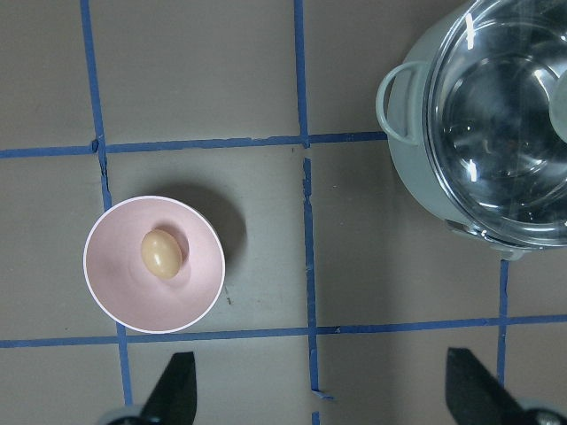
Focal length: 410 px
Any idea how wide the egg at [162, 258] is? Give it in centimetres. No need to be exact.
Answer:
Approximately 4 cm
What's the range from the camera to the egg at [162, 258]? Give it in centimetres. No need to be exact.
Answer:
Approximately 46 cm
